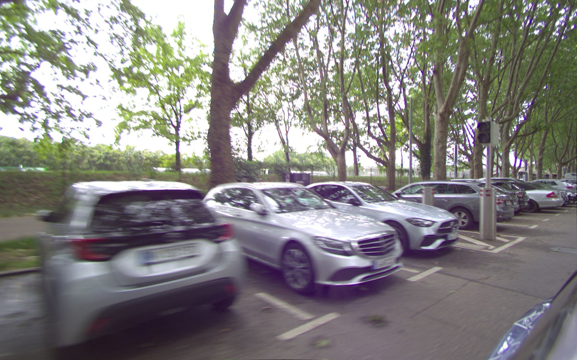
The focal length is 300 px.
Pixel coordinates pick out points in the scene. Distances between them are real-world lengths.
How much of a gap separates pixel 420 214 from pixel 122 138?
2642cm

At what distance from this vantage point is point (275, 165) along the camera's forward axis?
1979 centimetres

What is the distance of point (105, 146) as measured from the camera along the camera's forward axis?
79.8ft

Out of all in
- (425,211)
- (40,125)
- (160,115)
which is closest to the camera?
(425,211)

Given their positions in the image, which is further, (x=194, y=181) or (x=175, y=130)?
(x=175, y=130)

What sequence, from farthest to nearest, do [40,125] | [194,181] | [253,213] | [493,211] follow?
[40,125] → [493,211] → [253,213] → [194,181]

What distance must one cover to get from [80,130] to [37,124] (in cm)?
278

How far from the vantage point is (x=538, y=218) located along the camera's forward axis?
10962 mm

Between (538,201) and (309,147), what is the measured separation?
3505 centimetres

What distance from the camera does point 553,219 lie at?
10.6m

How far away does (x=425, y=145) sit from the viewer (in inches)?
1238

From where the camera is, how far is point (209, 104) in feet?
26.7

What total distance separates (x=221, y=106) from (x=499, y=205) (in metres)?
8.28

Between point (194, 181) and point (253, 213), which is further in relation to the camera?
point (253, 213)

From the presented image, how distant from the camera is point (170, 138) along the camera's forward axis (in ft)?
77.5

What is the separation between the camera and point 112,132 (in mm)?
24755

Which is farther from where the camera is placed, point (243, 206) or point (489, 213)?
point (489, 213)

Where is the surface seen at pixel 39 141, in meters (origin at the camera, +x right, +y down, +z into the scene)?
(-18.47, -2.56, 22.44)

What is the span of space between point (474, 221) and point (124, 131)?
26.6 metres

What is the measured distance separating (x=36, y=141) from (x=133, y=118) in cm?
701

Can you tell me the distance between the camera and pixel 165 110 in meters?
31.5

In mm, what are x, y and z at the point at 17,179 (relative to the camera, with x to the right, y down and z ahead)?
(-12713, 133, 14217)

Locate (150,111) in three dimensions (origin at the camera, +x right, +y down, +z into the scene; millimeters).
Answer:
(-11034, -5176, 24601)
